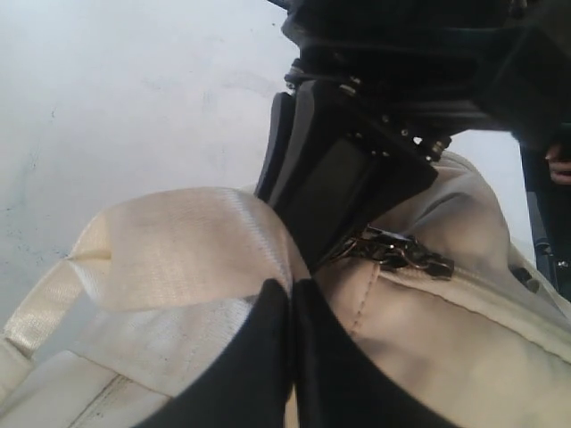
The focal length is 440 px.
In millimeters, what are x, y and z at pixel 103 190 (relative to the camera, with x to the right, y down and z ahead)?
(-146, -3, 358)

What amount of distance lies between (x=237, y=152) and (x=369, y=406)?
371 mm

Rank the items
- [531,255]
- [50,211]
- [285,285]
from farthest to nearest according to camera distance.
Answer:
[531,255] → [50,211] → [285,285]

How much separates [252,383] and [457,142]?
524 mm

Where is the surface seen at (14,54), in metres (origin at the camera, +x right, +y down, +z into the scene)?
(-0.243, -0.126, 0.401)

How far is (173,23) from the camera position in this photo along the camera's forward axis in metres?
0.49

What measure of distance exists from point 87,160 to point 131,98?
82mm

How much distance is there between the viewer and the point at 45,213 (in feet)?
1.09

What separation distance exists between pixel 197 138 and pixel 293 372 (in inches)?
13.38

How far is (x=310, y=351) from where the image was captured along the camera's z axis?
81 millimetres

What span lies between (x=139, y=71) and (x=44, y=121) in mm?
105

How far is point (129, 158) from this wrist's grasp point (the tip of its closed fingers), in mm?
302

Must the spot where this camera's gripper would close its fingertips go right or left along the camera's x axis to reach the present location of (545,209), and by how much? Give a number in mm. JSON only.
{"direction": "right", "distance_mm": 311}

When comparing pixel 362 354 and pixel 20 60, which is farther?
pixel 20 60

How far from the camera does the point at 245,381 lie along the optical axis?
2.80 inches

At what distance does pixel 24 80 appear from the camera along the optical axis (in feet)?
1.28

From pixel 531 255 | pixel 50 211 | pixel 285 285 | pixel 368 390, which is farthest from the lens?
pixel 531 255

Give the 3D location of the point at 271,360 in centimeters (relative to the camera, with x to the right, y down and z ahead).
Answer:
(-0.2, 3.0, 7.8)

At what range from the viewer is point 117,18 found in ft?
1.53

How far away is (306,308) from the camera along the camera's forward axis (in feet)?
0.32

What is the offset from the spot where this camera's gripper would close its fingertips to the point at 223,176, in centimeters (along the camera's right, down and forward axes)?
(-5.7, -4.8, 28.3)

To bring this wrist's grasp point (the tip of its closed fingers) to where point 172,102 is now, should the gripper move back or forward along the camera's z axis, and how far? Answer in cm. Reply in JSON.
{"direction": "forward", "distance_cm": 31.0}

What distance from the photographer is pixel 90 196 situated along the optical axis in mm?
352

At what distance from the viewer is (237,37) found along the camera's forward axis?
51.3 centimetres

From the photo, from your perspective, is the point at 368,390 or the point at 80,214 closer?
the point at 368,390

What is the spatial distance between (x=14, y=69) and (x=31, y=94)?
0.03 m
